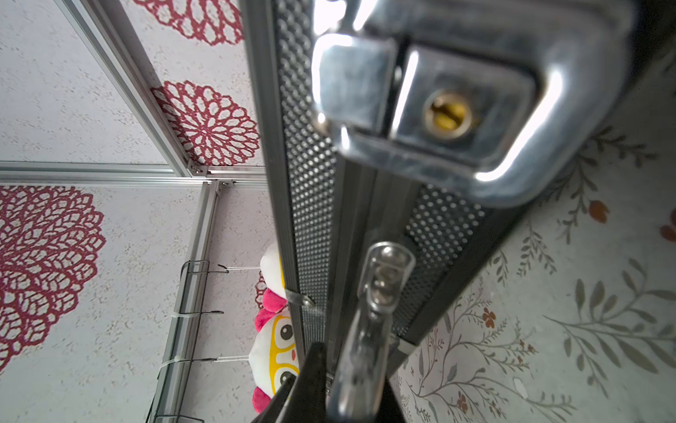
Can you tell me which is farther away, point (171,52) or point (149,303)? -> point (149,303)
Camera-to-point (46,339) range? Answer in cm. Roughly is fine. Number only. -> 46
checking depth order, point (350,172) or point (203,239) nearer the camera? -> point (350,172)
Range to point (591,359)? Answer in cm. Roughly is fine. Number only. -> 12
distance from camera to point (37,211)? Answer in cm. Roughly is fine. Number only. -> 56
